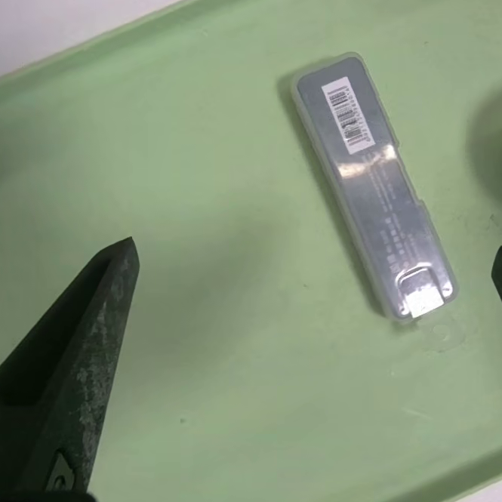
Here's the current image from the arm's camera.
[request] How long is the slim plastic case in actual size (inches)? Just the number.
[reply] 5
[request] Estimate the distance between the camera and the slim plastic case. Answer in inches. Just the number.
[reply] 9
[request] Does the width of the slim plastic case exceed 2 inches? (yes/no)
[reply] No.
